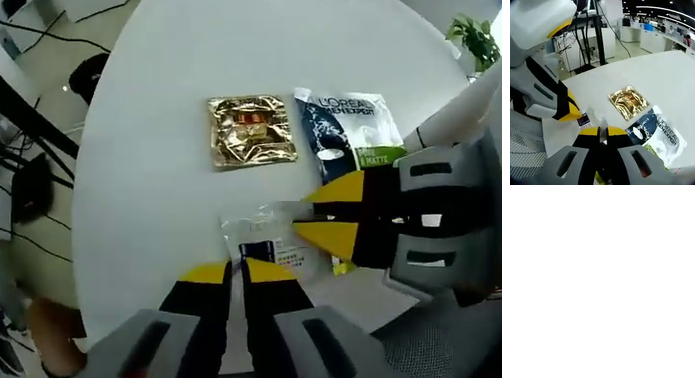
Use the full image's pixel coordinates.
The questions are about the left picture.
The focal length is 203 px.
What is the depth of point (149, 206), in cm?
13.1
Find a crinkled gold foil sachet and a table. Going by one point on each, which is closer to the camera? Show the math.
Crinkled gold foil sachet: pixel (249, 130), depth: about 15.3 cm
Table: pixel (232, 40), depth: about 19.4 cm
Depths: 15.3 < 19.4
Closer: crinkled gold foil sachet
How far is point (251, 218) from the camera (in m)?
0.132
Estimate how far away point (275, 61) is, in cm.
18.4
